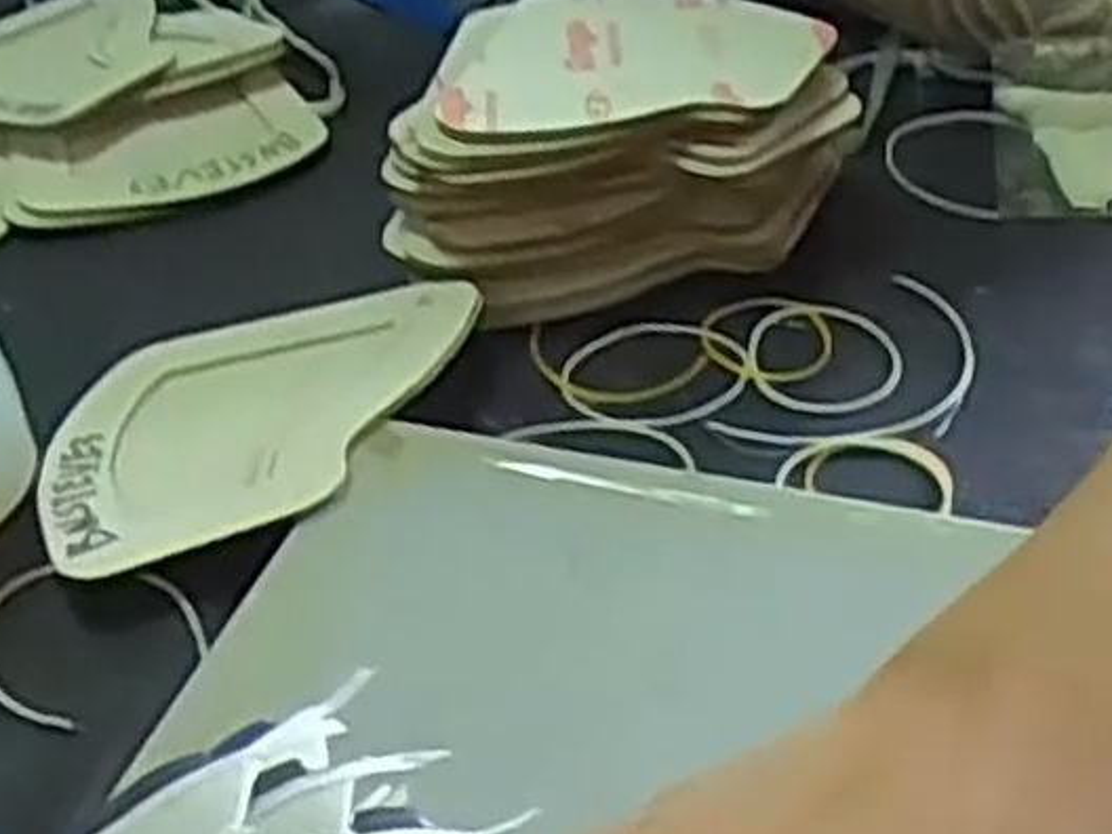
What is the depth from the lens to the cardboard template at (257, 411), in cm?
46.2
